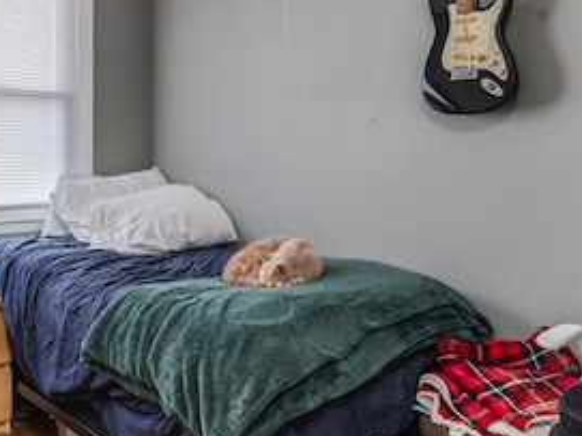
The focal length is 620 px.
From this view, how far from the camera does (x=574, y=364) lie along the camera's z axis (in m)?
2.03

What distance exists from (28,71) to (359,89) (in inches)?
72.1

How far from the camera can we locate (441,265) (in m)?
2.43

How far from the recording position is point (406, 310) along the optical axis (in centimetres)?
206

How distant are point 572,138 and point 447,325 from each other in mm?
733

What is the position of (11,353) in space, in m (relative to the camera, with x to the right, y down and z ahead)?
(-1.21, 0.58, 2.64)

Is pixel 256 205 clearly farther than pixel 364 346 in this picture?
Yes

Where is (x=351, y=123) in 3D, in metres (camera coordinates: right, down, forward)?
(0.25, -0.42, 2.67)

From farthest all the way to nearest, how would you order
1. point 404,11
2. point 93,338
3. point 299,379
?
1. point 404,11
2. point 93,338
3. point 299,379

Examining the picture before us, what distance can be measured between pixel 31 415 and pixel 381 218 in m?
1.84

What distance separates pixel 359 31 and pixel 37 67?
1.80 m

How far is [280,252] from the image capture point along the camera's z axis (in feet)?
7.25

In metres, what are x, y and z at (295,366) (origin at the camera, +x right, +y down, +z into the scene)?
(0.00, 0.38, 1.68)

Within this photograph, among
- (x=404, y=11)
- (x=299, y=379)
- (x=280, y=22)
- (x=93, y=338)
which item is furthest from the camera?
(x=280, y=22)

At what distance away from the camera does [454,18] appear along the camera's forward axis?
218cm

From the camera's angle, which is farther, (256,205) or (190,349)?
(256,205)

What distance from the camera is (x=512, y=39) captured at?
2.16 metres

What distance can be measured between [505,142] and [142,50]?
2.35 metres

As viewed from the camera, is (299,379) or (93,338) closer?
(299,379)

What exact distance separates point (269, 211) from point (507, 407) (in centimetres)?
157

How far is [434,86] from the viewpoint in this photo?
89.2 inches

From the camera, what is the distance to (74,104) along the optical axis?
11.2 ft

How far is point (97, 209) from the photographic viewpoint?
9.71ft
